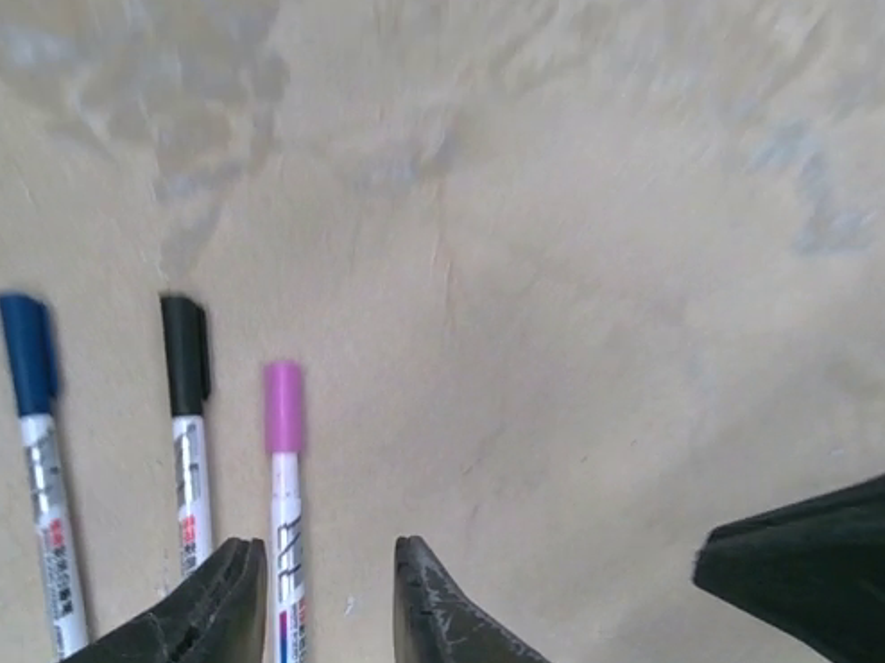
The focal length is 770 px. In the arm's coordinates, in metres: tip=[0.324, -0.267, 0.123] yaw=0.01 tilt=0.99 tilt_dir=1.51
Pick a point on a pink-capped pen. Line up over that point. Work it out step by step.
Pink-capped pen: at (287, 608)
Spot straight below the gripper: (308, 544)
Gap right in the image ≈ -0.007 m
Gap up in the image ≈ -0.021 m
Image right, in the arm's axes = (cos(yaw), sin(yaw)) = (cos(0.01), sin(0.01)) = (1.000, 0.010)
Image up, in the arm's axes = (-sin(yaw), cos(yaw)) = (-0.010, 1.000)
Move = gap right × image right + gap up × image up = -0.007 × (1.000, 0.010) + (-0.021) × (-0.010, 1.000) = (-0.007, -0.021) m
Goal = tip + move = (0.324, -0.267) + (-0.007, -0.021) = (0.317, -0.288) m
Distance to move = √((-0.007)² + (-0.021)²) = 0.022 m
Lined up to begin with (within 0.02 m)? 0.022 ≥ 0.02, so no
